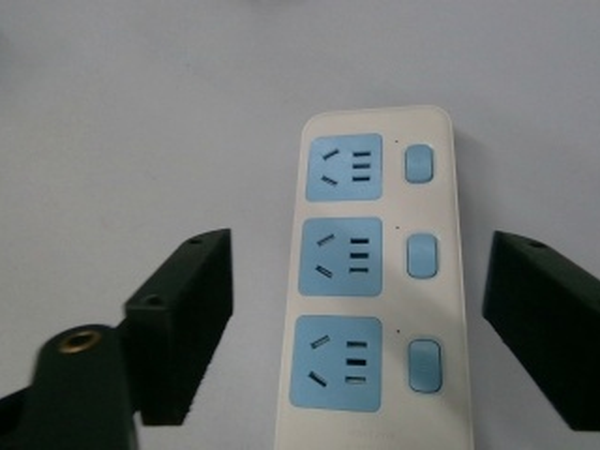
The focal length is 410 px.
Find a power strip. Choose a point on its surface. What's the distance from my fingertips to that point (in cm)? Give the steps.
Where the fingertips would meet: pixel (350, 248), depth ≈ 11.2 cm
Power strip: pixel (375, 389), depth ≈ 14.8 cm
Ahead = object depth - fingertip depth = 14.8 - 11.2 = 3.6 cm
Right of the fingertips ≈ 1.2 cm
Down from the fingertips ≈ 5.3 cm
Distance = sqrt(ahead^2 + right^2 + down^2) = sqrt(3.6^2 + 1.2^2 + 5.3^2) = 6.5 cm
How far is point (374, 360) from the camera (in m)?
0.15
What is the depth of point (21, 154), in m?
0.27
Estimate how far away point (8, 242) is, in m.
0.25
